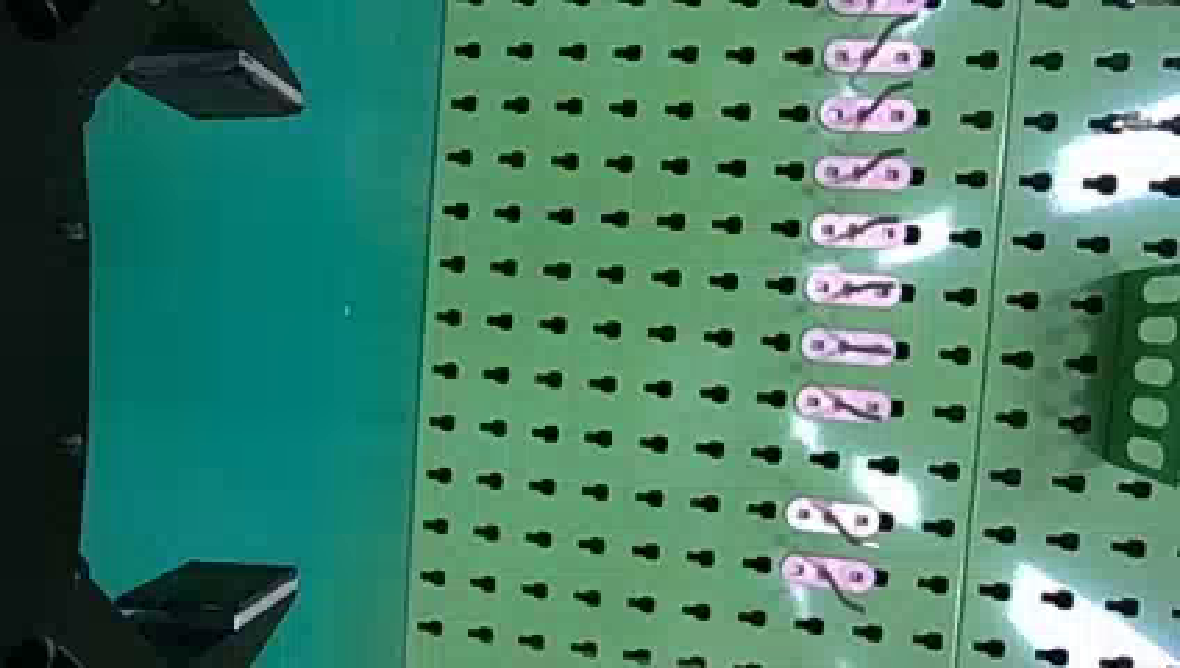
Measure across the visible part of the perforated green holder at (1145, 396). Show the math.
True span ≈ 19.0 cm
Edges: (1142, 271), (1142, 471)
Span in the image = 471 - 271 = 200 px
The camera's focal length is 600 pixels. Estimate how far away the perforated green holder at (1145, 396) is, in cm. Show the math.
Distance = focal length * true span / span in the image = 600 * 19.0 / 200 = 57.0 cm
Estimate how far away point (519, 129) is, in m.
0.676
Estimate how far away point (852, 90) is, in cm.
63.5
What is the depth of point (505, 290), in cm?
68.0
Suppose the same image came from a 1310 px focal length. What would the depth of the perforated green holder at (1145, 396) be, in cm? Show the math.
Distance = focal length * true span / span in the image = 1310 * 19.0 / 200 = 124.5 cm
